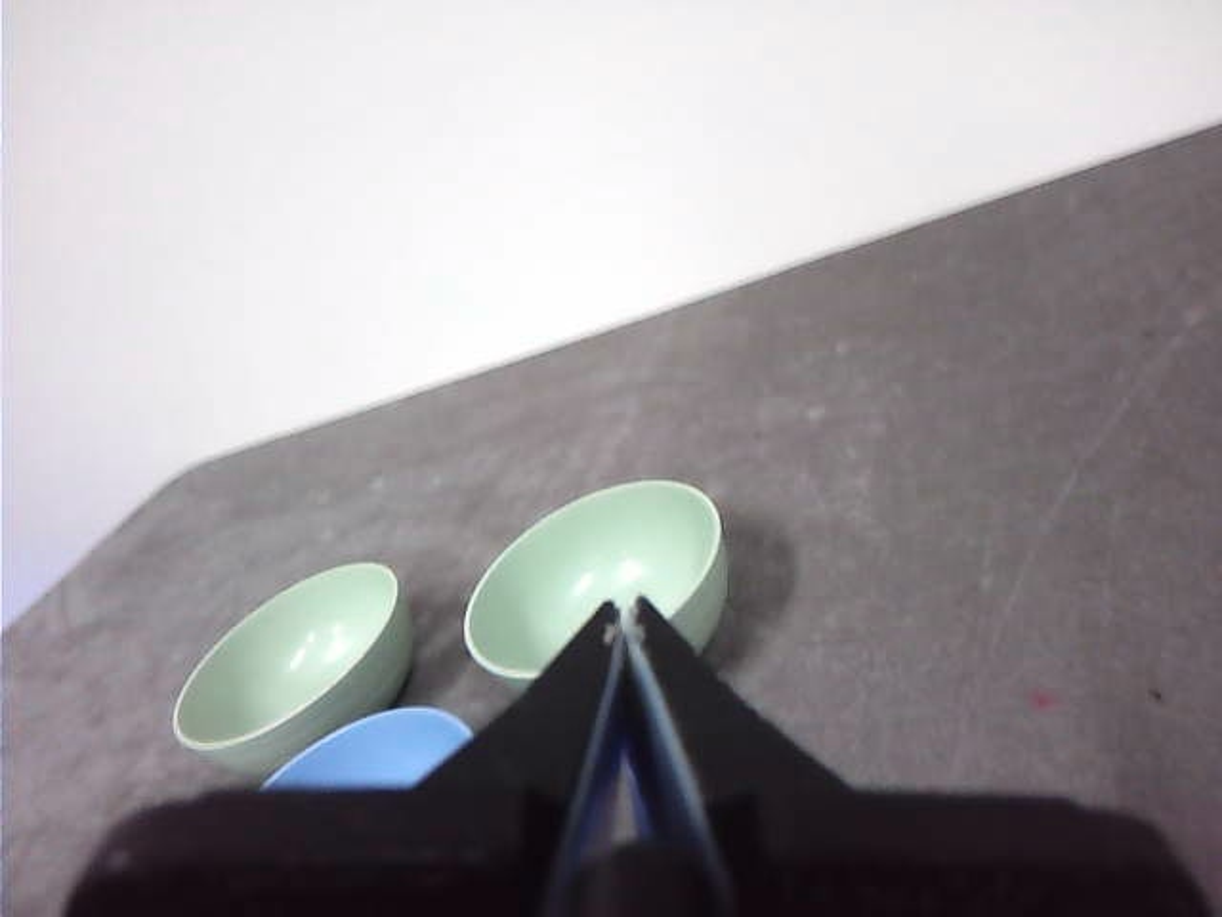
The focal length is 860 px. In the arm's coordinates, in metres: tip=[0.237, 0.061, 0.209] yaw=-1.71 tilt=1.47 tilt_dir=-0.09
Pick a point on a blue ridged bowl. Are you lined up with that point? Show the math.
Blue ridged bowl: at (373, 747)
Where the gripper would land, going straight down: below the image
Gap right in the image ≈ -0.185 m
Gap up in the image ≈ 0.178 m
Image right, in the arm's axes = (cos(yaw), sin(yaw)) = (cos(-1.71), sin(-1.71)) = (-0.139, -0.990)
Image up, in the arm's axes = (-sin(yaw), cos(yaw)) = (0.990, -0.139)
Move = gap right × image right + gap up × image up = -0.185 × (-0.139, -0.990) + 0.178 × (0.990, -0.139) = (0.202, 0.158) m
Target = tip + move = (0.237, 0.061) + (0.202, 0.158) = (0.439, 0.219) m
Distance to move = √(0.202² + 0.158²) = 0.256 m
Lined up (within 0.02 m)? 0.256 ≥ 0.02, so no
